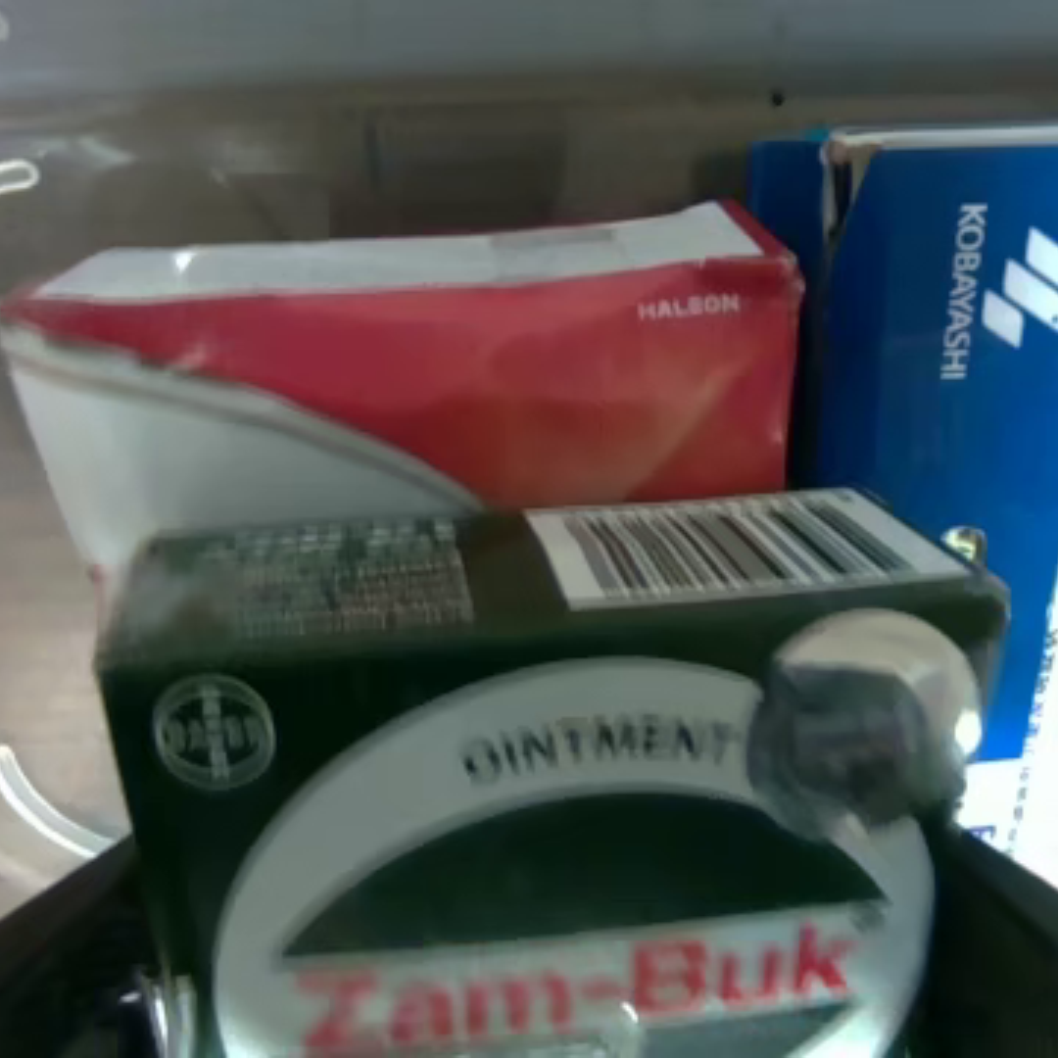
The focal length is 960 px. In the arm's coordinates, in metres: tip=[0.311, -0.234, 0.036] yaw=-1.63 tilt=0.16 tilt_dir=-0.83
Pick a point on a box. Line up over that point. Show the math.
Box: pixel (480, 847)
Where the gripper would land: (483, 662)
Gap right in the image ≈ -0.004 m
Gap up in the image ≈ 0.021 m, ignoring height (the point only appears below the landing spot because of the viewpoint)
Image right, in the arm's axes = (cos(yaw), sin(yaw)) = (cos(-1.63), sin(-1.63)) = (-0.059, -0.998)
Image up, in the arm's axes = (-sin(yaw), cos(yaw)) = (0.998, -0.059)
Move = gap right × image right + gap up × image up = -0.004 × (-0.059, -0.998) + 0.021 × (0.998, -0.059) = (0.021, 0.003) m
Target = tip + move = (0.311, -0.234) + (0.021, 0.003) = (0.332, -0.231) m
Distance to move = √(0.021² + 0.003²) = 0.021 m
Already lined up (within 0.02 m)? 0.021 ≥ 0.02, so no
